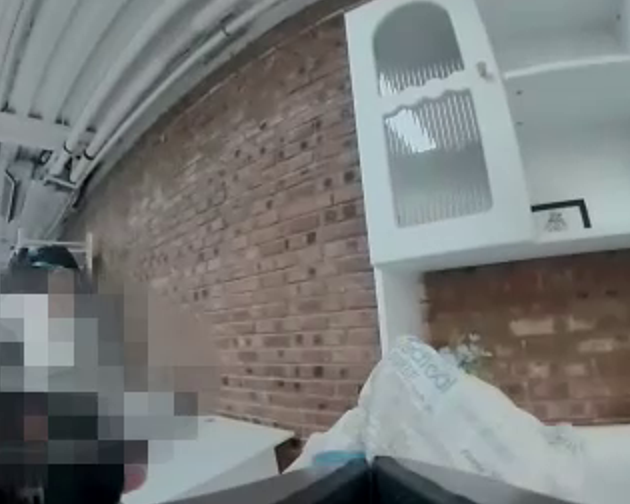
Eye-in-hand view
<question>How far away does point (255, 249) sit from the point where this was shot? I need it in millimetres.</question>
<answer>1227 mm.</answer>
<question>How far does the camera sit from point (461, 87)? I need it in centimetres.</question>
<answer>The camera is 49.9 cm from point (461, 87).</answer>
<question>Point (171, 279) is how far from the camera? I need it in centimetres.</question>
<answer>I'd estimate 160.3 cm.</answer>
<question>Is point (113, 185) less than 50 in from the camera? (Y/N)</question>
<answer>N</answer>
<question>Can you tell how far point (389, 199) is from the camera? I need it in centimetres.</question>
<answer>Roughly 56.4 cm.</answer>
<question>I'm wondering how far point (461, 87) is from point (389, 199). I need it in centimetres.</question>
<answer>Best guess: 25.3 cm.</answer>
